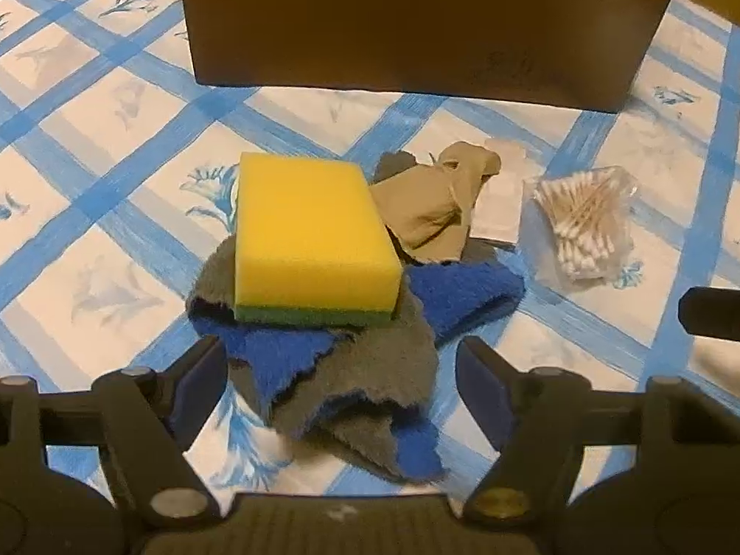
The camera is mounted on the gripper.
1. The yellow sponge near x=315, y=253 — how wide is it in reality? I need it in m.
Approximately 0.068m.
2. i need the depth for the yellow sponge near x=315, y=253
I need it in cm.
Roughly 22.9cm from the viewpoint.
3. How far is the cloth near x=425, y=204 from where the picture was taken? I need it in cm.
I'd say 30.7cm.
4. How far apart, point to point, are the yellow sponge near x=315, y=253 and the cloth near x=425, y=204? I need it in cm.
They're about 9.9cm apart.
